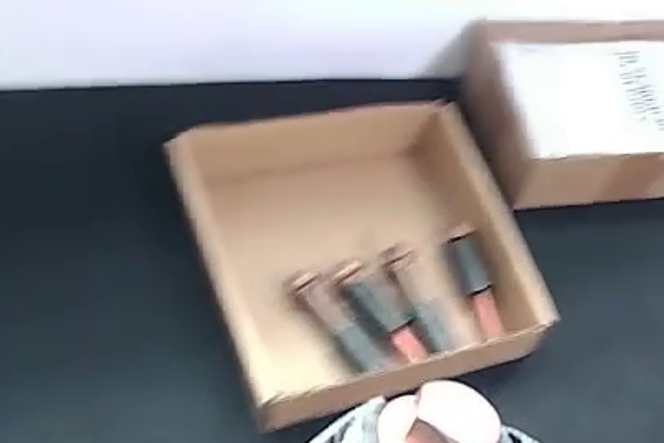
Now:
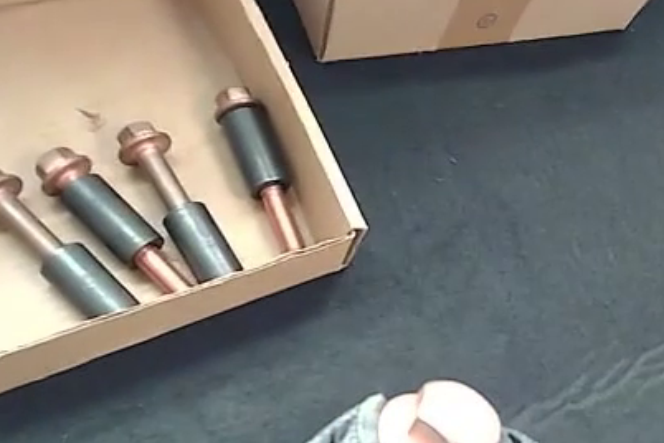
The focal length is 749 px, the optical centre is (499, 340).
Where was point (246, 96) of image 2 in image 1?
[469, 229]
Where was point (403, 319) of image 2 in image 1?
[569, 397]
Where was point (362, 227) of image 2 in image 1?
[546, 323]
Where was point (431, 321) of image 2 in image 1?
[590, 400]
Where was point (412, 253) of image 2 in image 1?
[575, 348]
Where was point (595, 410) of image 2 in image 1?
out of view
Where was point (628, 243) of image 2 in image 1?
out of view
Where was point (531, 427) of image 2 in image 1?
out of view
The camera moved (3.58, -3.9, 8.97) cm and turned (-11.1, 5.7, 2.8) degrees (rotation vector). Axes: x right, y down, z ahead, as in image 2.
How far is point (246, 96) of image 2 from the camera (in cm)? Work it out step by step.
Same point in image 1: (469, 229)
Lens distortion: small
Without the rotation = (469, 229) rotated by (11.1, -5.7, -2.8) degrees = (381, 76)
Shift in x = 381 - 246 = 135 px
Pixels from centre = 381 - 499 = -118 px
Depth = (focal length × move right - pixels from centre × move ahead) / shift = (749 × 3.58 - (-118) × 8.97) / 135 = (2681.42 - (-1058.46)) / 135 = 3739.88 / 135 = 27.7 cm
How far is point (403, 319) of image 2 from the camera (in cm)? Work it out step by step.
Same point in image 1: (569, 397)
Lens distortion: small
Without the rotation = (569, 397) rotated by (11.1, -5.7, -2.8) degrees = (493, 250)
Shift in x = 493 - 403 = 90 px
Pixels from centre = 493 - 499 = -6 px
Depth = (focal length × move right - pixels from centre × move ahead) / shift = (749 × 3.58 - (-6) × 8.97) / 90 = (2681.42 - (-53.82)) / 90 = 2735.24 / 90 = 30.4 cm
